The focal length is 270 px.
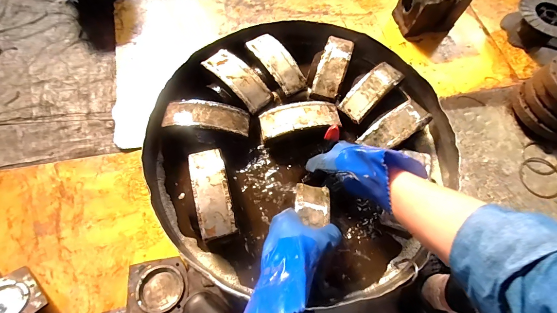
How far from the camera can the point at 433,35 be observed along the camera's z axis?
1112 mm

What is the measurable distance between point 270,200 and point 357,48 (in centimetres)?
40.5

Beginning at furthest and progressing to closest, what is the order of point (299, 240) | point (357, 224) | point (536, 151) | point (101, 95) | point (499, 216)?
point (101, 95)
point (536, 151)
point (357, 224)
point (299, 240)
point (499, 216)

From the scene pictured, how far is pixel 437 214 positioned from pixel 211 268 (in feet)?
1.184

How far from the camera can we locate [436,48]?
3.761ft

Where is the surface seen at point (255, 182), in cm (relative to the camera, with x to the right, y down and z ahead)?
(-4.5, 5.0, 53.4)

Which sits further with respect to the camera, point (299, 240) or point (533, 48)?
point (533, 48)

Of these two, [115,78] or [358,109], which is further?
[115,78]

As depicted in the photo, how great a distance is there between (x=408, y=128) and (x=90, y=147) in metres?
0.993

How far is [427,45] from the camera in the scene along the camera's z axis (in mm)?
1137

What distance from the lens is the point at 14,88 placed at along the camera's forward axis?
3.430 feet

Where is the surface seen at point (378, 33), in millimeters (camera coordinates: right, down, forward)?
(415, -510, 1137)

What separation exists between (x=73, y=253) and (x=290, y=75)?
0.823 m

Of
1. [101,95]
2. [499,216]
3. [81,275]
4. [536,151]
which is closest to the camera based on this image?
[499,216]

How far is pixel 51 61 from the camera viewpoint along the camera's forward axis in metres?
1.107

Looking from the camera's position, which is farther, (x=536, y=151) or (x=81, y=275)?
(x=536, y=151)

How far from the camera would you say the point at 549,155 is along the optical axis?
886 millimetres

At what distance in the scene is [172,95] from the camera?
1.790 ft

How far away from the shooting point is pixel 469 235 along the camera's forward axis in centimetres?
27.8

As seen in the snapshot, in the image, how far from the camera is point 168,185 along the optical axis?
1.747 ft

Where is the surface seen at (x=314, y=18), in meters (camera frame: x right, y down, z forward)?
(0.153, -0.589, 1.175)

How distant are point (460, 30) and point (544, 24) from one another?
25.8cm

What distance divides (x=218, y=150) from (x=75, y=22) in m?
1.161
